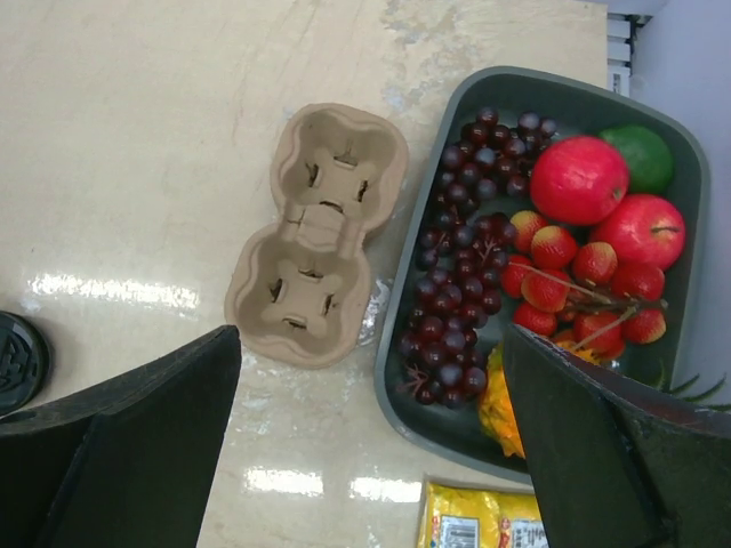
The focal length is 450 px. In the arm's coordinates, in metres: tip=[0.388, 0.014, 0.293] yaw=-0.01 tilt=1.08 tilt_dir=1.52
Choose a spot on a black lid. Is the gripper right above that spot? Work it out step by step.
Black lid: pixel (24, 347)
Going straight down, the gripper lands at: (350, 359)
Offset right in the picture ≈ -0.276 m
Offset up in the picture ≈ 0.006 m
Picture right, in the arm's axes = (cos(yaw), sin(yaw)) = (cos(-0.01), sin(-0.01)) = (1.000, -0.010)
Picture up, in the arm's axes = (-sin(yaw), cos(yaw)) = (0.010, 1.000)
Move = offset right × picture right + offset up × picture up = -0.276 × (1.000, -0.010) + 0.006 × (0.010, 1.000) = (-0.276, 0.009) m
New position = tip + move = (0.388, 0.014) + (-0.276, 0.009) = (0.112, 0.023) m
Length of the move = √((-0.276)² + 0.009²) = 0.276 m
Lined up (within 0.02 m)? 0.276 ≥ 0.02, so no
